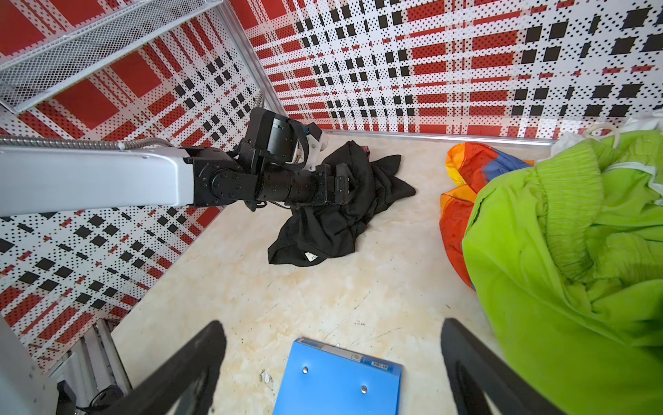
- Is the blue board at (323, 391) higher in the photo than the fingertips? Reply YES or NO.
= NO
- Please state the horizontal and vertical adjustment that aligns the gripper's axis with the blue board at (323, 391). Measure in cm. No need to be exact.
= 1 to the left and 26 down
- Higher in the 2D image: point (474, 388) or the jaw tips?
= the jaw tips
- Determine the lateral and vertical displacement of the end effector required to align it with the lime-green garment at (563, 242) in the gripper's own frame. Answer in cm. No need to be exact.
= 23 to the right and 5 down
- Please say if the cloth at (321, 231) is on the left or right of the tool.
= left
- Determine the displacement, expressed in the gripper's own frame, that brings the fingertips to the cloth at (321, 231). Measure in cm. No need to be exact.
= 2 to the left, 15 down and 30 forward
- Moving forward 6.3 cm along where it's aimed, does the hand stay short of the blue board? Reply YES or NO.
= YES
